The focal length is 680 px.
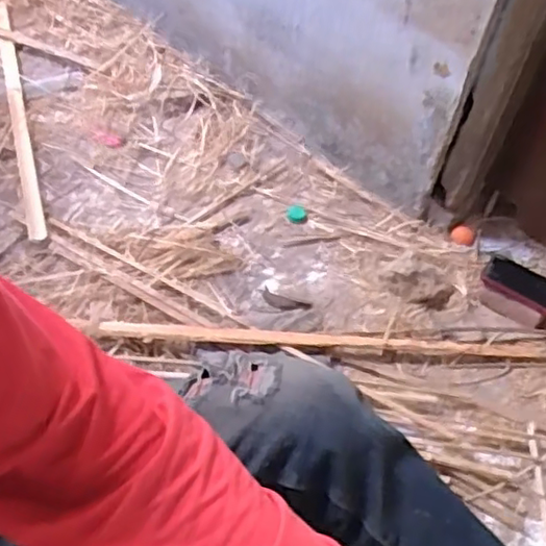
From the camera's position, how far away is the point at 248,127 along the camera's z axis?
1277mm

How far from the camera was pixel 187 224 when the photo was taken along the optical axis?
1.130 metres

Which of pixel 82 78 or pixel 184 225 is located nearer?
pixel 184 225

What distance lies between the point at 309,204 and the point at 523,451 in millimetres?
542

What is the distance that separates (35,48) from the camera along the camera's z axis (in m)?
1.434

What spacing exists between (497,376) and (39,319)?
786 mm

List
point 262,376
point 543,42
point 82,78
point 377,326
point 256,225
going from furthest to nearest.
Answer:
point 82,78
point 256,225
point 377,326
point 543,42
point 262,376

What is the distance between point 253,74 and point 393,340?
0.609m

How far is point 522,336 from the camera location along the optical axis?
1.037 meters

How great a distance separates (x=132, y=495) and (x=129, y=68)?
1.132m

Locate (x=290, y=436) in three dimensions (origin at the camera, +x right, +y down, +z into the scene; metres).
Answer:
(0.015, 0.139, 0.577)

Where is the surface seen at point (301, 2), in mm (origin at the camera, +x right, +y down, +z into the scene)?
(48, -455, 1142)

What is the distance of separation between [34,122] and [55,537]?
3.475 feet

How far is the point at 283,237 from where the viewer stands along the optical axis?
1140 mm

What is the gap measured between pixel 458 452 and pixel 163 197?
64.0 centimetres

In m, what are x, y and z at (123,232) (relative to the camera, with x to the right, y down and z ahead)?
(-0.244, -0.066, 1.110)

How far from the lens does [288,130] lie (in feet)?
4.333

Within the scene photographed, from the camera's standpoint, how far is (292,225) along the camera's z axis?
1.162 metres

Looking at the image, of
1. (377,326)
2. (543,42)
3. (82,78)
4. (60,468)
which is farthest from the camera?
(82,78)

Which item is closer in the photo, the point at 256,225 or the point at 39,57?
the point at 256,225

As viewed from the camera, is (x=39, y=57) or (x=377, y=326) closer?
(x=377, y=326)

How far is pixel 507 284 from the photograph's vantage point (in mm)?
1067

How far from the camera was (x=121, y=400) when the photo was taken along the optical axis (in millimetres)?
407
